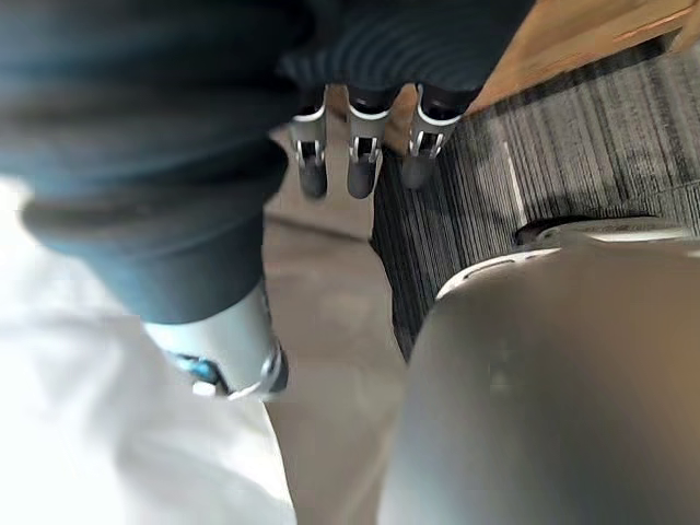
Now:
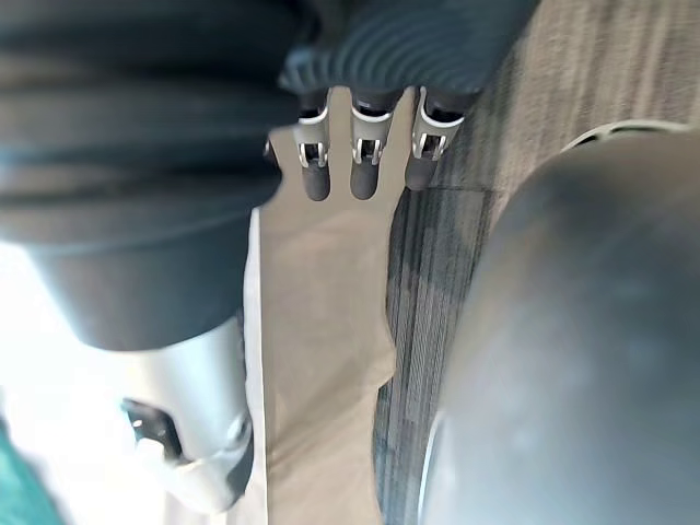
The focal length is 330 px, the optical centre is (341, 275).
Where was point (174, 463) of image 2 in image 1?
on the gripper
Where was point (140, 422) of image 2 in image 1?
on the gripper
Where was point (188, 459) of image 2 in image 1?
on the gripper
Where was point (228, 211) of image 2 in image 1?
on the gripper
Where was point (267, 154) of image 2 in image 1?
on the gripper
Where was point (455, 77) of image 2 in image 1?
on the gripper
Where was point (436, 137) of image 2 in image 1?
on the gripper
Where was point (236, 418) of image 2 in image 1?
on the gripper
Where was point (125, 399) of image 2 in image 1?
on the gripper
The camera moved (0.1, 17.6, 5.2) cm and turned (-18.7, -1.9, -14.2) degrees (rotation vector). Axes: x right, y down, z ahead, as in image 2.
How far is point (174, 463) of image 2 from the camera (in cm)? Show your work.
In image 1: it moves with the camera, so can't triangulate
Estimated depth ≈ 9.6 cm
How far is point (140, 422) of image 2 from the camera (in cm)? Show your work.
In image 1: it moves with the camera, so can't triangulate
Estimated depth ≈ 8.7 cm
